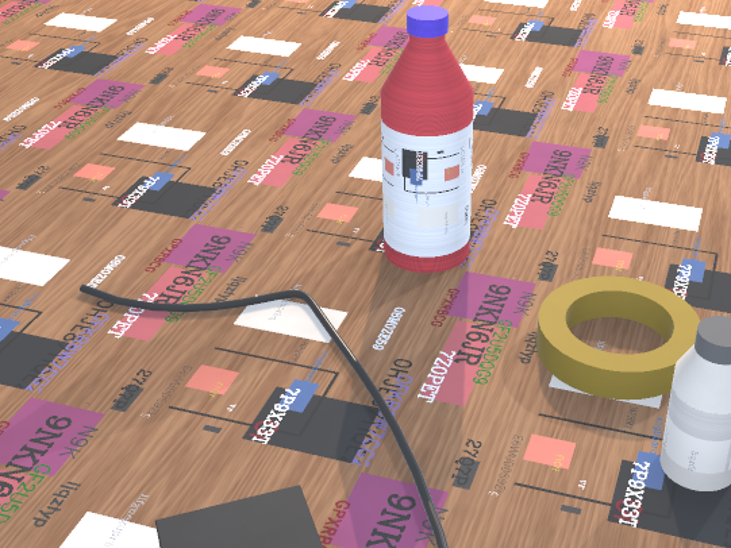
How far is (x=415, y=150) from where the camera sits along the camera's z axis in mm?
816

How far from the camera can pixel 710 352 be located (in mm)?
623

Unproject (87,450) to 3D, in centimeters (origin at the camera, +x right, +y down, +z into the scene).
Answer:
(-17.6, 11.2, 71.7)

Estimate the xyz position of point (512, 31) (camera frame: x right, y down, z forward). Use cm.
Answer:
(17.2, -28.3, 129.1)

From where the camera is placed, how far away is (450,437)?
71.5cm

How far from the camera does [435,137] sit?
808 mm

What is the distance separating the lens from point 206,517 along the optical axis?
635mm

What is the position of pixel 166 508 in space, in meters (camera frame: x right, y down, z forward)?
(-0.119, 0.140, 0.672)

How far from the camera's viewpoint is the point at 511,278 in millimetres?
865

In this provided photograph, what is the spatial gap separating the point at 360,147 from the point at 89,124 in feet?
0.89

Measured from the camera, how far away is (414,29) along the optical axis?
78.7 cm

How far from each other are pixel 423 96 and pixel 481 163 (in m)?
0.24

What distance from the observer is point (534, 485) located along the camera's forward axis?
0.68m

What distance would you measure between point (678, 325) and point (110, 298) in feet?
1.38

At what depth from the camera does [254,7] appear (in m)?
1.37

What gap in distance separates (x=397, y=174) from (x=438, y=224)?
0.05 m
